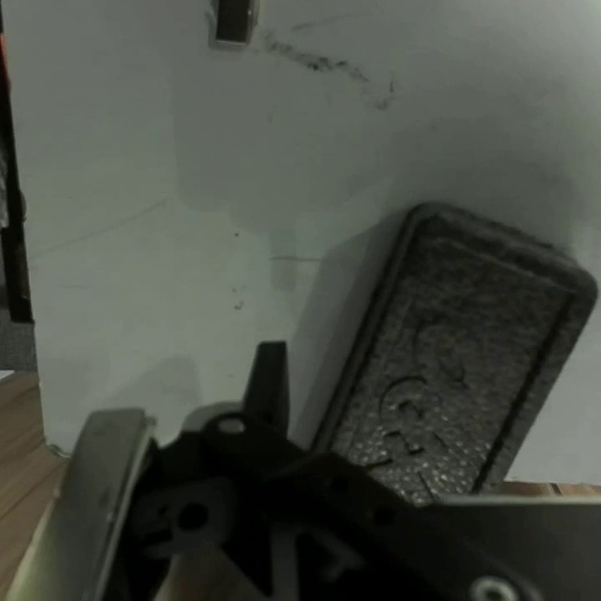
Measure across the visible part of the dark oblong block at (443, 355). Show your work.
Physical size ≈ 5.8 cm
Endpoints: (364, 315), (543, 405)
Size in pixels = √((543 - 364)² + (405 - 315)²) = 200 px
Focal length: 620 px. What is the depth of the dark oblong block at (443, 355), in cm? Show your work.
Depth = focal length · physical size / size in pixels = 620 · 5.8 / 200 = 18.0 cm
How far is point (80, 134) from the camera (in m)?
0.196
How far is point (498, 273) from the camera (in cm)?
17.4
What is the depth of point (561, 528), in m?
0.091
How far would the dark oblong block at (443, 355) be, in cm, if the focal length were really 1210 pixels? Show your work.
Depth = focal length · physical size / size in pixels = 1210 · 5.8 / 200 = 35.1 cm
